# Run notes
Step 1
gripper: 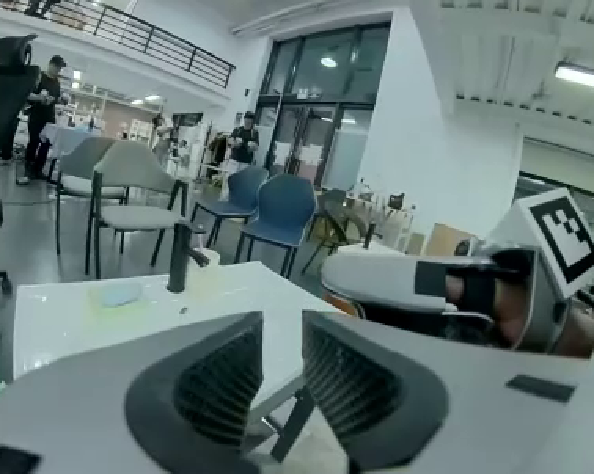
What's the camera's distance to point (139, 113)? 4.69 metres
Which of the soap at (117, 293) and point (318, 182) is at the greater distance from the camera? point (318, 182)
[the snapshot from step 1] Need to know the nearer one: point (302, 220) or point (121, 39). point (302, 220)
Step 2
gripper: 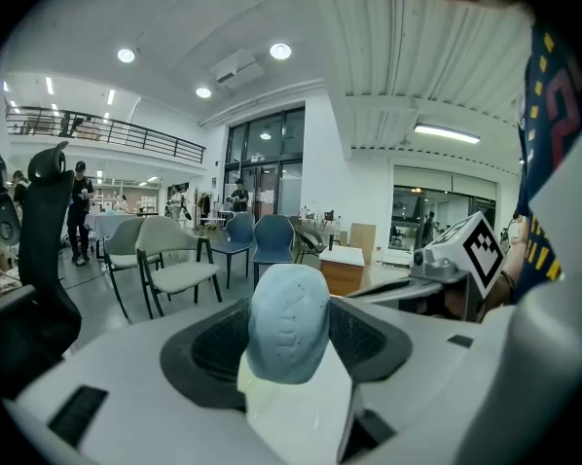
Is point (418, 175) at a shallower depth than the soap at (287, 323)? no
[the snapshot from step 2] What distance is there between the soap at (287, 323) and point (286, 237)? 1.53 metres
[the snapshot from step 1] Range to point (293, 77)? 4.90 metres
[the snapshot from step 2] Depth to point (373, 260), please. 3.13 metres
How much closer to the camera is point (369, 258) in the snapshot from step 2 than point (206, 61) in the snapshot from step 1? 1.70 metres
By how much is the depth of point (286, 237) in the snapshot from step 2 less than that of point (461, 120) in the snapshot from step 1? 1.26 metres
